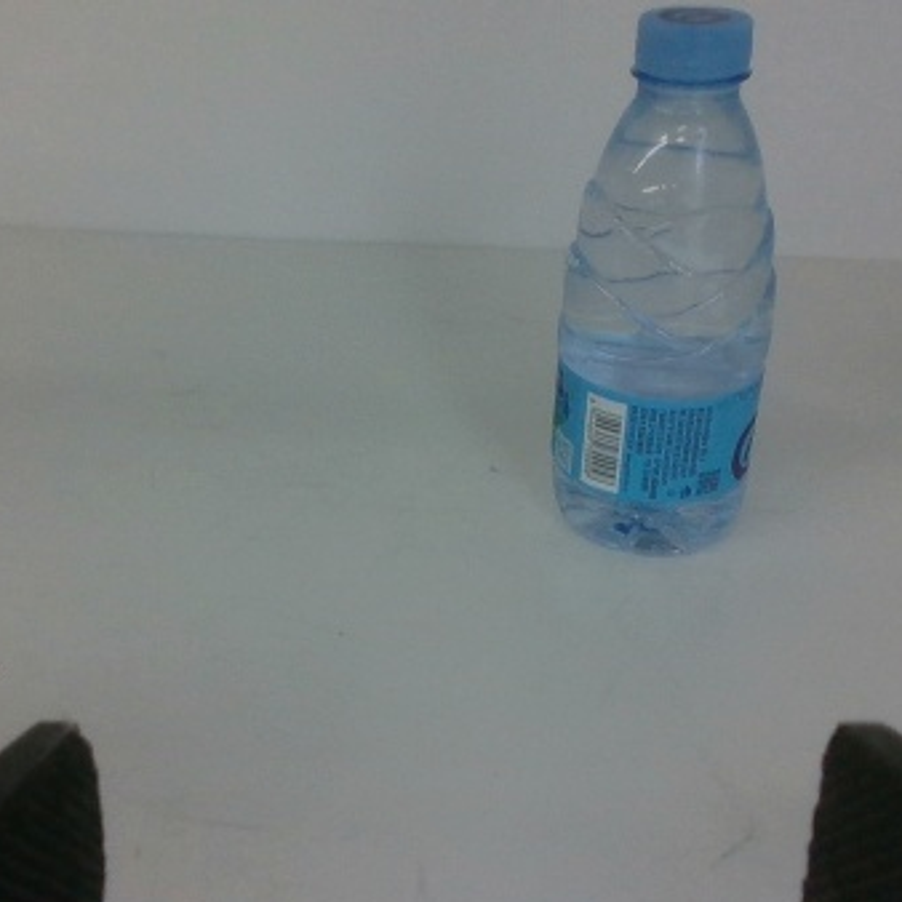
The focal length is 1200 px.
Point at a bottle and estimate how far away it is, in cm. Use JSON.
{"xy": [668, 268], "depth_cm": 33.3}
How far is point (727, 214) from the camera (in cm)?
32.6
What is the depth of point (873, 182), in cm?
59.2
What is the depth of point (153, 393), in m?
0.495
